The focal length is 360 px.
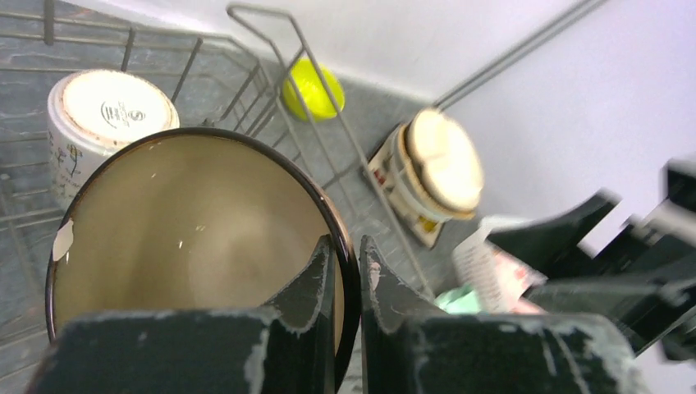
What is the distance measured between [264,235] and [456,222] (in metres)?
0.702

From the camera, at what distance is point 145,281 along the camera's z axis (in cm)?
16.5

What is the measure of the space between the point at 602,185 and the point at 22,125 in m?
0.942

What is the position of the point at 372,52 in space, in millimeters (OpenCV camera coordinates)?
(39, -302, 736)

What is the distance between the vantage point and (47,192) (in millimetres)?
352

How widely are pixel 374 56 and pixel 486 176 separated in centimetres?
42.5

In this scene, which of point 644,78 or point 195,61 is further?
point 644,78

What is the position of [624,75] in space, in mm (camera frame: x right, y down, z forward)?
(545, -248, 707)

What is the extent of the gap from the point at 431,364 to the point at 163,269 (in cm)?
16.9

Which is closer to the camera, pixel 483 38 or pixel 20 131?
pixel 20 131

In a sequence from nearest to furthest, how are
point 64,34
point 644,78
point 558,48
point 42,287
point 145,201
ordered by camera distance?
1. point 145,201
2. point 42,287
3. point 64,34
4. point 644,78
5. point 558,48

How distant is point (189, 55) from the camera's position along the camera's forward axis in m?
0.523

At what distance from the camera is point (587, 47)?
29.69 inches

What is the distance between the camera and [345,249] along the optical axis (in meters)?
0.120

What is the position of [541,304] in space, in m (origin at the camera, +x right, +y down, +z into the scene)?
(0.133, 0.076, 0.251)

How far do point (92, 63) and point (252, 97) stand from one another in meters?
0.211

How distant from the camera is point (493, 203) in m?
0.909

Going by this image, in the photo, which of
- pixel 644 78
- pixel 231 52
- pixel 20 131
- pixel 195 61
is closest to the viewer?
pixel 20 131

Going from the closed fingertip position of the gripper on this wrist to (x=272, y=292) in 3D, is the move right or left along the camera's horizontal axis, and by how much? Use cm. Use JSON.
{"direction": "left", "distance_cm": 3.6}

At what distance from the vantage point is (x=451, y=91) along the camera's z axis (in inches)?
38.06

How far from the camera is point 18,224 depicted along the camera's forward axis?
1.081 feet

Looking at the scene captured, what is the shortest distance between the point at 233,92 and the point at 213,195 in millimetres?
437

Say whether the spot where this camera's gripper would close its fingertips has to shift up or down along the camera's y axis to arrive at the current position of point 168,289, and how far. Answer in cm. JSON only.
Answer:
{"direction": "down", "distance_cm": 2.5}

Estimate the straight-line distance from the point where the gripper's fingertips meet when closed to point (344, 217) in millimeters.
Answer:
447

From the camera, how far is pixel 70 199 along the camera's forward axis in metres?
0.303

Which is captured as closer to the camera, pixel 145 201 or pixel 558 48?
pixel 145 201

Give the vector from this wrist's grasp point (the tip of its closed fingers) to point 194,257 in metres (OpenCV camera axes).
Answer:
(-0.075, 0.010, 0.021)
